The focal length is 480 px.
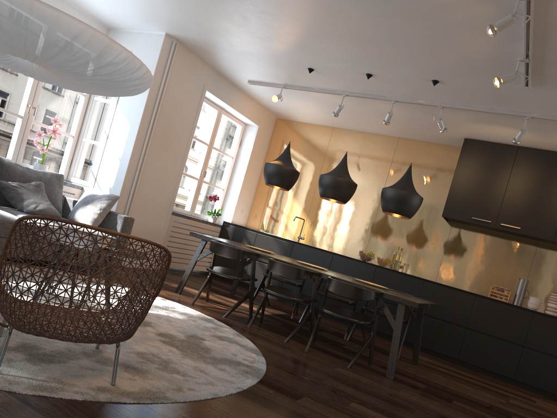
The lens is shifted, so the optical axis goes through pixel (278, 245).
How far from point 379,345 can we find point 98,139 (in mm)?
49334

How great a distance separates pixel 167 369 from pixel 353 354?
2.41 m

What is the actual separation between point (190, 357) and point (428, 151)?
203 inches

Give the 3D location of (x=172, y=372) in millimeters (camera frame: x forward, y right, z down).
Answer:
(2643, -581, 699)

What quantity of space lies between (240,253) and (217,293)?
154 centimetres

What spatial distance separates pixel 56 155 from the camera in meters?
49.4

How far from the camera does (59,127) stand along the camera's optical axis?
557 cm

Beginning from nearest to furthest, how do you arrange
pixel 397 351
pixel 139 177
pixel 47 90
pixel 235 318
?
pixel 397 351 → pixel 235 318 → pixel 139 177 → pixel 47 90

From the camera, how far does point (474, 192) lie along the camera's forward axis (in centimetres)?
609

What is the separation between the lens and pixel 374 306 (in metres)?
6.27

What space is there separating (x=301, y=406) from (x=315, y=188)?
5.25 m

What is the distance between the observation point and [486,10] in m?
3.33

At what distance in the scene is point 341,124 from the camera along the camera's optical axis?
732 cm

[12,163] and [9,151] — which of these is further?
[9,151]

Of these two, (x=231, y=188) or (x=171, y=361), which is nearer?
(x=171, y=361)

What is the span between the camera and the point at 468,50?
156 inches

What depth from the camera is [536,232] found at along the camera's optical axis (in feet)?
18.8

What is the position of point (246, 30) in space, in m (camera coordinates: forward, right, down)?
(4.84, -0.33, -2.16)

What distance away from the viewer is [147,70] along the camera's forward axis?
9.40ft

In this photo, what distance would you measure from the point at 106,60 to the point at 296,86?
383 centimetres

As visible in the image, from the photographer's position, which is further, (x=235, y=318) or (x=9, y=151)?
(x=9, y=151)

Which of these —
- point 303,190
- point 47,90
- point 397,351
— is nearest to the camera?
point 397,351

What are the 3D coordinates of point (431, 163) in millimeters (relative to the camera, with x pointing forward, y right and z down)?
(6845, 2179, -1161)
